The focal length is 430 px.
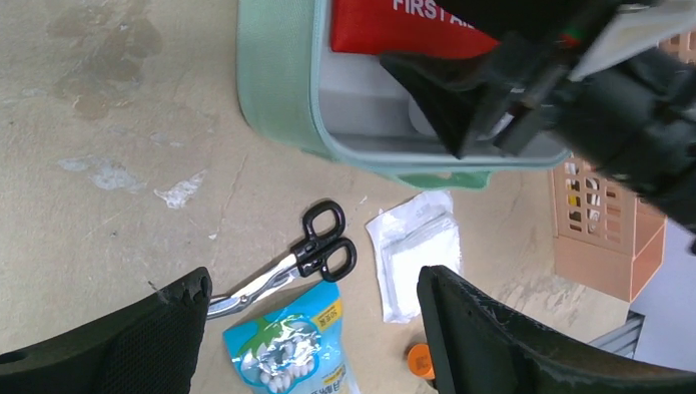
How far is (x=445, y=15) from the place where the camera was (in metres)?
0.300

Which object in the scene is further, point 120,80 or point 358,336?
point 358,336

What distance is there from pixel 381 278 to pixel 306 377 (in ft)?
0.319

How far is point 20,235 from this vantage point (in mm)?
204

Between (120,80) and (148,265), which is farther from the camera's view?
(148,265)

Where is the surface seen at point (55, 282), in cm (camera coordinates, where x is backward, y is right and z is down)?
(-21.7, -15.0, 4.4)

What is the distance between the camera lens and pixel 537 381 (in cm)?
7.1

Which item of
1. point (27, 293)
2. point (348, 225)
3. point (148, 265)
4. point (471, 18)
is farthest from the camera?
point (348, 225)

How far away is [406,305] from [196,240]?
0.188 meters

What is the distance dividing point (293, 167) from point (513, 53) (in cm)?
16.1

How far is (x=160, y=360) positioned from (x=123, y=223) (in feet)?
0.493

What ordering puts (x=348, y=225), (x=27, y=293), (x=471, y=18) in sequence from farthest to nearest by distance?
(x=348, y=225) → (x=471, y=18) → (x=27, y=293)

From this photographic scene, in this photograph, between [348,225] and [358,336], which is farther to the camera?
[358,336]

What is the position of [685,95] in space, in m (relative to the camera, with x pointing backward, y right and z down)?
(-0.173, 0.136, -0.041)

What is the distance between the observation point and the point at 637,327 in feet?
2.586

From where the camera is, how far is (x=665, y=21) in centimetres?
13.8

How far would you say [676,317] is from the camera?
74.7 centimetres

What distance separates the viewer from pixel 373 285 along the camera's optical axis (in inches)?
14.00

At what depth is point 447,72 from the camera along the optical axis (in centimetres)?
20.8

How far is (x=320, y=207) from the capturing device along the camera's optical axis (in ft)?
0.991

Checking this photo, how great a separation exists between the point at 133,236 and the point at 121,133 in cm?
5.6

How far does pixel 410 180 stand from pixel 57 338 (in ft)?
0.924

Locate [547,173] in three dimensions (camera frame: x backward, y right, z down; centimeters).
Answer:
(-48.1, 22.3, -2.6)
